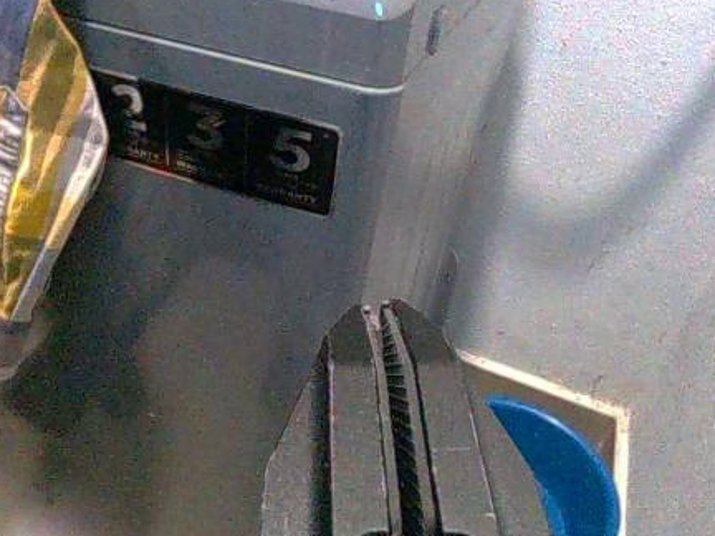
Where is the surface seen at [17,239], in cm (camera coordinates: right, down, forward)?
(-16.7, -1.4, 31.5)

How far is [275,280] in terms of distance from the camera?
32.1 centimetres

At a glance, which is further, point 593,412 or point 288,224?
point 593,412

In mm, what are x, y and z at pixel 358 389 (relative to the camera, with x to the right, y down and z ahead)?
(0, 15, 85)

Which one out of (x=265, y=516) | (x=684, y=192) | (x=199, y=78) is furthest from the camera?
(x=684, y=192)

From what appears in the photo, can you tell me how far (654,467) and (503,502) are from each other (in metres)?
0.870

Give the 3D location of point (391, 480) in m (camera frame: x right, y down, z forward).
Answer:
(0.004, 0.024, 0.076)

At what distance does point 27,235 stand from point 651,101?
2.184 feet

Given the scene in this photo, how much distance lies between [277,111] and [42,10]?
4.42 inches

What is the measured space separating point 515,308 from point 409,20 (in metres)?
0.677

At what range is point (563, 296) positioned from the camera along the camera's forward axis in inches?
34.71

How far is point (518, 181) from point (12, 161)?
2.108ft

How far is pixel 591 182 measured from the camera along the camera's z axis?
80.6 cm

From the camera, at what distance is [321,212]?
29.7 cm

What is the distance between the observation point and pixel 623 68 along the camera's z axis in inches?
29.03

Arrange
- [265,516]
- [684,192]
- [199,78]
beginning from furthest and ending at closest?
[684,192] > [199,78] > [265,516]

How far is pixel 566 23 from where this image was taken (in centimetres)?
73.3

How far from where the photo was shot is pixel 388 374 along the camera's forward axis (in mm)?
91

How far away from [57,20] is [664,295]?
76.0 cm

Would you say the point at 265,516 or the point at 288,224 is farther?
the point at 288,224

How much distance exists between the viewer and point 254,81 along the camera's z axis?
27.7 cm

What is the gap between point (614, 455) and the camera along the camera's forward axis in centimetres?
92.8

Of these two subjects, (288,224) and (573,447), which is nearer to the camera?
(288,224)
